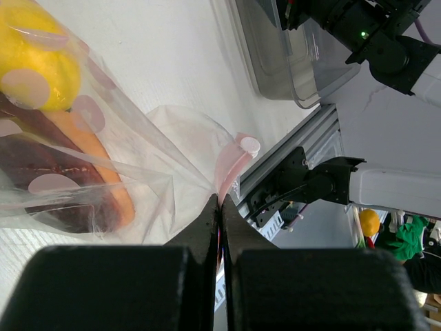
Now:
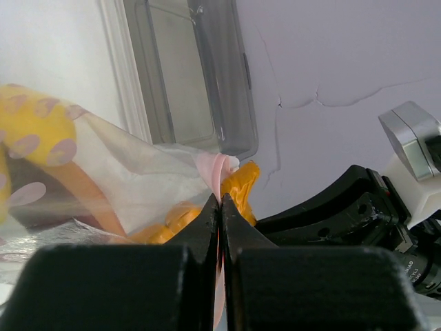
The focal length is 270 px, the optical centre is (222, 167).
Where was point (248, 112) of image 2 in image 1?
hidden
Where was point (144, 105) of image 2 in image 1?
[240, 28]
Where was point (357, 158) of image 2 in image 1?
out of view
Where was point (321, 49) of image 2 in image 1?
out of view
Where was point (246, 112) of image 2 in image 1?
hidden
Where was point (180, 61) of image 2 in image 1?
out of view
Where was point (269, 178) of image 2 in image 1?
[371, 98]
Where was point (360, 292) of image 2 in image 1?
on the gripper
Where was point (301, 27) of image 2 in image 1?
out of view
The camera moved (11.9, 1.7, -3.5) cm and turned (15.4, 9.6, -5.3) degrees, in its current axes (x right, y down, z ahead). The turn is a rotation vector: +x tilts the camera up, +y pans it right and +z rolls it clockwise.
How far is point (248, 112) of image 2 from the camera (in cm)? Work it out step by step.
Same point in image 1: hidden, so can't triangulate
Depth by eye ≈ 70.2 cm
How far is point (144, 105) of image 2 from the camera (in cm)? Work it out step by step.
Same point in image 1: (240, 28)
Lens distortion: small
Without the rotation = (240, 28) rotated by (-15.4, -9.6, 5.3) degrees = (203, 110)
Parallax in x = 203 − 144 = 59 px
Pixels from centre = 203 − 222 = -19 px
Depth = (focal length × move right − pixels from centre × move ahead) ÷ parallax = (270 × 11.9 − (-19) × (-3.5)) ÷ 59 = (3213 − 66.5) ÷ 59 = 3146.5 ÷ 59 = 53.3 cm
